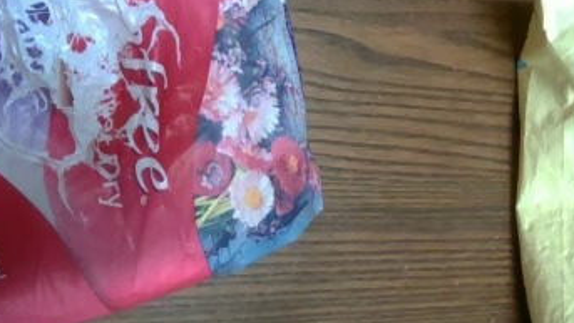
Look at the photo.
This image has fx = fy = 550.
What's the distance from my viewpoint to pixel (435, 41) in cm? approximately 23.1 cm
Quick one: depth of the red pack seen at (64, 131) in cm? approximately 12.6 cm
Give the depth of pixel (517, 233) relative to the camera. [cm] approximately 24.1 cm
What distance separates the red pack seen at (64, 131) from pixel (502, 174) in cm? approximately 18.6 cm
